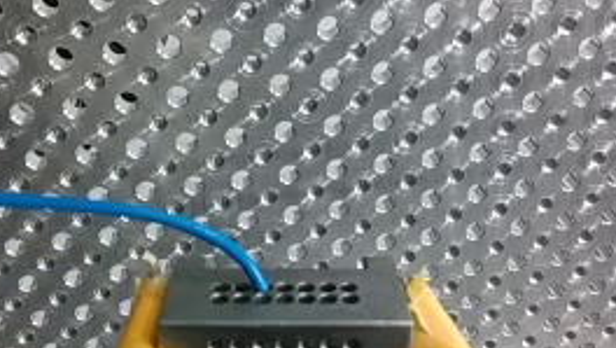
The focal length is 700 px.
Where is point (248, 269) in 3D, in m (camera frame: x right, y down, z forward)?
(-0.011, 0.018, 0.129)

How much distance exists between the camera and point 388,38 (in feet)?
0.888

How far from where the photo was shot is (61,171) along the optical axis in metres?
0.283

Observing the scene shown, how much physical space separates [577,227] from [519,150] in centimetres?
5.3

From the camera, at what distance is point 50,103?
0.880 ft

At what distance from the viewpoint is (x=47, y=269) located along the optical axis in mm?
305

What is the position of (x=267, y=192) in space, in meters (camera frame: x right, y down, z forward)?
(-0.017, 0.008, 0.299)

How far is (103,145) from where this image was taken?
27.9cm

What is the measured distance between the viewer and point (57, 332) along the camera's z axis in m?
0.322

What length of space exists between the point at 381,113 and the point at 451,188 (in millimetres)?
49

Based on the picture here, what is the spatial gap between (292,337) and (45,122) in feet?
0.615

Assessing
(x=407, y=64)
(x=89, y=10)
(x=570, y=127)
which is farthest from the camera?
(x=570, y=127)

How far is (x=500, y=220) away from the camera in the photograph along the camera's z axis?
0.317 m

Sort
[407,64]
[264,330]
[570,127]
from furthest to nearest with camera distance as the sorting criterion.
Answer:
[570,127]
[407,64]
[264,330]

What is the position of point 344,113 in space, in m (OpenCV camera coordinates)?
(0.014, -0.024, 0.284)

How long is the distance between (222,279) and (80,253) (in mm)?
189

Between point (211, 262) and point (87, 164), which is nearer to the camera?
point (87, 164)

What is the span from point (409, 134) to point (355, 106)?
2.7cm

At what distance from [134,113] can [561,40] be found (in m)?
0.168

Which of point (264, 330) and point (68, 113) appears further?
point (68, 113)

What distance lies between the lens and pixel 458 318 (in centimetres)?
34.3

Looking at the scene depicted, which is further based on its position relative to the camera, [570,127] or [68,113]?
[570,127]

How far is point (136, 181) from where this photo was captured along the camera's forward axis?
288mm
